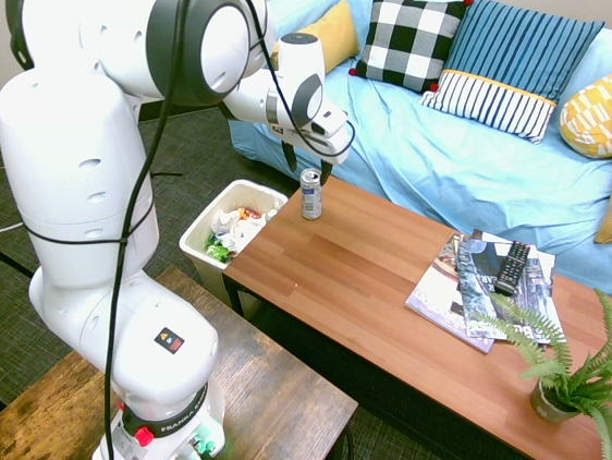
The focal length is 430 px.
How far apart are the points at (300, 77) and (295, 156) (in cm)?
29.9
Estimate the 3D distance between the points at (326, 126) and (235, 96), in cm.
18.8
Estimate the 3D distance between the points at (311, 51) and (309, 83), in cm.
6.0
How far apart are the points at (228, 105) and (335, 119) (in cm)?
21.6
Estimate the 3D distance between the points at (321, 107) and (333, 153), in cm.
9.5
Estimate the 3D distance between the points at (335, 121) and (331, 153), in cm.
7.0
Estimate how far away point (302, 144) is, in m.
0.933
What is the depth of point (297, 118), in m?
0.737
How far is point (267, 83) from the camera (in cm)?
73.5
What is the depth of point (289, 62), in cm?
74.3
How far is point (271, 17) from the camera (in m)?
0.529
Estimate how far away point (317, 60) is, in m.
0.772
